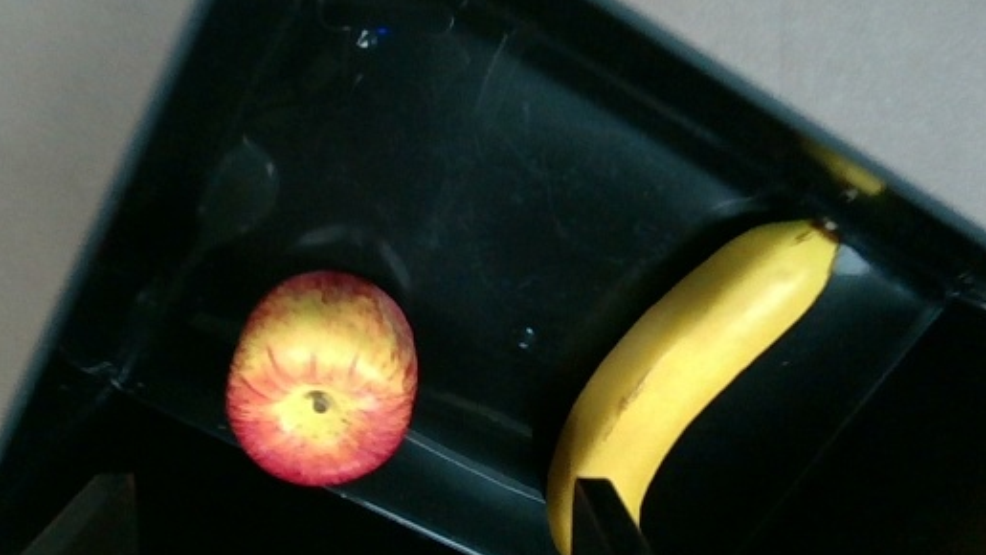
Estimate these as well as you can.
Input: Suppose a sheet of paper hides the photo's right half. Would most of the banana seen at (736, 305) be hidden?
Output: yes
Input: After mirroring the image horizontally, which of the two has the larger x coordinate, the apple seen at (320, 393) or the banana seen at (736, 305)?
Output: the apple
